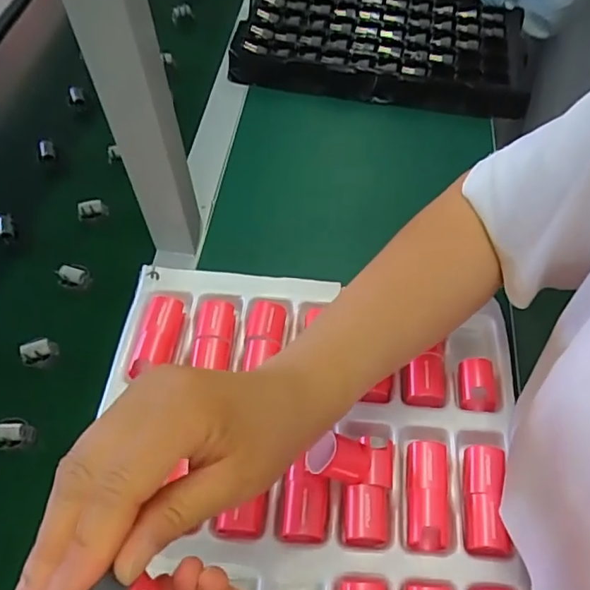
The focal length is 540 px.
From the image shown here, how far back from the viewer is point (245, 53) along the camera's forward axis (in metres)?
0.66

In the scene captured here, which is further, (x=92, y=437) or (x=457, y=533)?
(x=457, y=533)

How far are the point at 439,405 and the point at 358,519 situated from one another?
11.1 centimetres

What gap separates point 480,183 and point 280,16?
0.46 meters

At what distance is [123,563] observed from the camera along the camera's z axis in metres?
0.20

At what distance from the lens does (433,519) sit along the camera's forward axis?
0.35 m

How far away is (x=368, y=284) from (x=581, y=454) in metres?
0.17

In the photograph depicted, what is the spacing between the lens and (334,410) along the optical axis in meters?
0.29

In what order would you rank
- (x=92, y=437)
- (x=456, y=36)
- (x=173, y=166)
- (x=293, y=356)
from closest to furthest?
(x=92, y=437) → (x=293, y=356) → (x=173, y=166) → (x=456, y=36)

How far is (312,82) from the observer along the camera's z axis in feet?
2.15

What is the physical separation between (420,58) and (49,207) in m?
0.46

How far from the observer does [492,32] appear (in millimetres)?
708

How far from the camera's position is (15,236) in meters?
0.54

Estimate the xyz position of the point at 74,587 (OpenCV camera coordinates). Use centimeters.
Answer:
(-7.6, 10.1, 18.7)

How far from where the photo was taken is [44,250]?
0.55m

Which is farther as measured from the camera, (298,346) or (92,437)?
(298,346)

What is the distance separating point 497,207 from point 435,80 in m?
0.34

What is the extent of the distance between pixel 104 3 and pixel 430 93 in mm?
417

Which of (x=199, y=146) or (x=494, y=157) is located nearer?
(x=494, y=157)

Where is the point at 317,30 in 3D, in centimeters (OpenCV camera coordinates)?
(3.1, -33.5, 70.2)

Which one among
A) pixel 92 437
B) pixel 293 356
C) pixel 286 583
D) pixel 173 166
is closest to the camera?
pixel 92 437

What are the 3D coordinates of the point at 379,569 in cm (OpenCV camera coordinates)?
(5.7, 18.7, 35.0)

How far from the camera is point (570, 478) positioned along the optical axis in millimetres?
243
